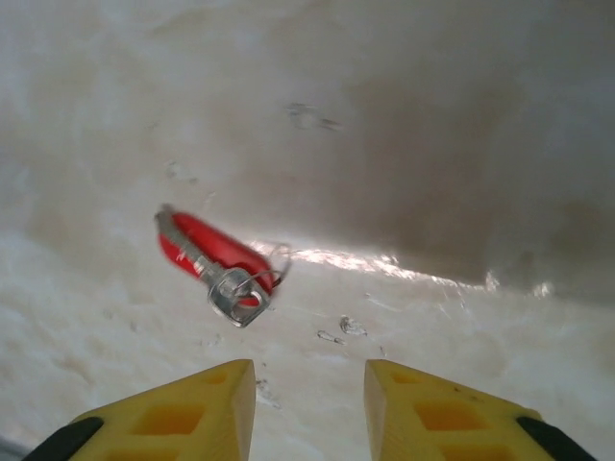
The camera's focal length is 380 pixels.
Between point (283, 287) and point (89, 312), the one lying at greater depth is point (89, 312).
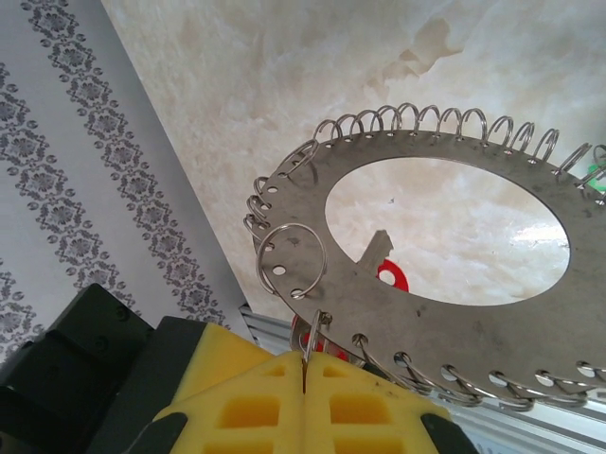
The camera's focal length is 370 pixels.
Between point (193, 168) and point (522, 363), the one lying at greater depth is point (193, 168).
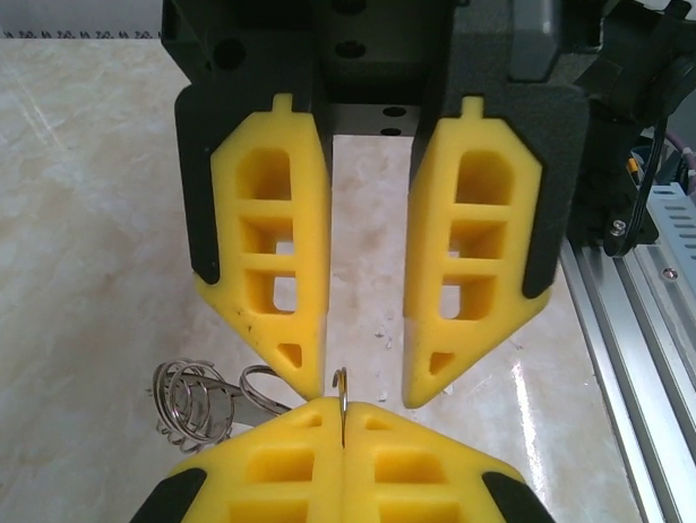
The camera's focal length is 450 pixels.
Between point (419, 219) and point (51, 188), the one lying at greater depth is point (51, 188).
